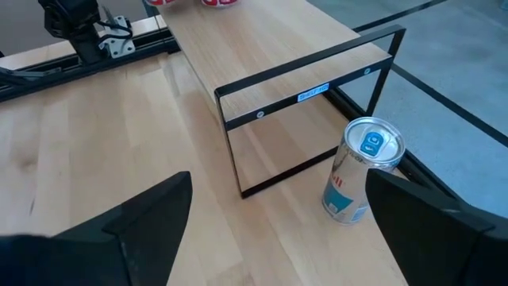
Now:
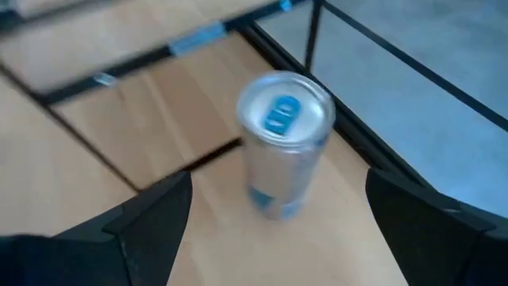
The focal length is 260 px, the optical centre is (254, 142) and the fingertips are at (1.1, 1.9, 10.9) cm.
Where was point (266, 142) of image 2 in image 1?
[362, 159]
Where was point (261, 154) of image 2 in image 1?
[356, 166]
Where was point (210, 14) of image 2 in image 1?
[323, 79]
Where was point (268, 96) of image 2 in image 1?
[362, 131]
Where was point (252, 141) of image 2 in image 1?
[351, 159]
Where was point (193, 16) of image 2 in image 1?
[313, 81]
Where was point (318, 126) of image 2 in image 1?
[395, 154]
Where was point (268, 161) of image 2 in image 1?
[360, 172]
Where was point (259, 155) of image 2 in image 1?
[355, 167]
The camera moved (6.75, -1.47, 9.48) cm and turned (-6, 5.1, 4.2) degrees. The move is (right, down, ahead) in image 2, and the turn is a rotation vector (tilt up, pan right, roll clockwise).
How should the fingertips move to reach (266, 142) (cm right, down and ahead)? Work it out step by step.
Same point in image 1: (362, 159)
Lens distortion: small
With the camera's turn undone = (362, 159) rotated by (6, -5.1, -4.2) degrees = (336, 125)
Parallax in x = 336 - 266 = 70 px
Pixels from centre = 336 - 254 = 82 px
Depth = (focal length * move right - pixels from centre * move ahead) / parallax = (260 * 6.75 - 82 * 9.48) / 70 = (1755 - 777.36) / 70 = 977.64 / 70 = 14.0 cm
Right of the camera = (x - centre x) * depth / focal length = (266 - 254) * 14.0 / 260 = 0.6 cm
Down from the camera = (y - centre y) * depth / focal length = (142 - 142) * 14.0 / 260 = 0.0 cm
From the fingertips = (right, down, depth) - fingertips = (0.6, 0.0, 14.0) - (1.1, 1.9, 10.9) = (-0.5, -1.9, 3.1) cm
If I closed now, would that point be between the fingertips? no
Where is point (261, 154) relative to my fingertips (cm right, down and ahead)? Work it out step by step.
Same point in image 1: (356, 166)
Lens distortion: small
With the camera's turn undone = (356, 166) rotated by (6, -5.1, -4.2) degrees = (330, 132)
Parallax in x = 330 - 261 = 69 px
Pixels from centre = 330 - 254 = 76 px
Depth = (focal length * move right - pixels from centre * move ahead) / parallax = (260 * 6.75 - 76 * 9.48) / 69 = (1755 - 720.48) / 69 = 1034.52 / 69 = 15.0 cm
Right of the camera = (x - centre x) * depth / focal length = (261 - 254) * 15.0 / 260 = 0.4 cm
Down from the camera = (y - centre y) * depth / focal length = (154 - 142) * 15.0 / 260 = 0.7 cm
From the fingertips = (right, down, depth) - fingertips = (0.4, 0.7, 15.0) - (1.1, 1.9, 10.9) = (-0.7, -1.2, 4.1) cm
If I closed now, would that point be between the fingertips? no
